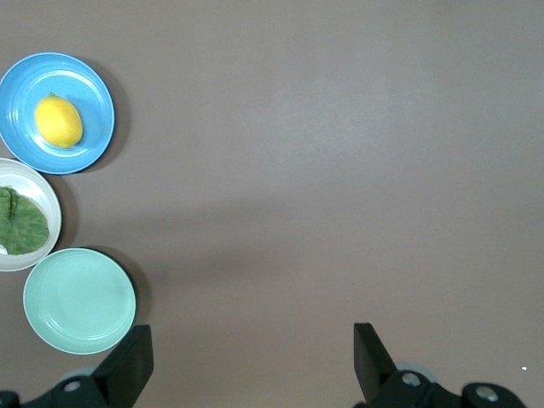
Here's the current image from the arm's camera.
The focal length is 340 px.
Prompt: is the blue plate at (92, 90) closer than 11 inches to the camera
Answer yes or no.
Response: no

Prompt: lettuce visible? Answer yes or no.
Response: yes

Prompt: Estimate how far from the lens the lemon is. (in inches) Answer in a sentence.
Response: The image puts the lemon at a depth of 21 inches.

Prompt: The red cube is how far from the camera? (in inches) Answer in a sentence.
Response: The camera can't see the red cube from here.

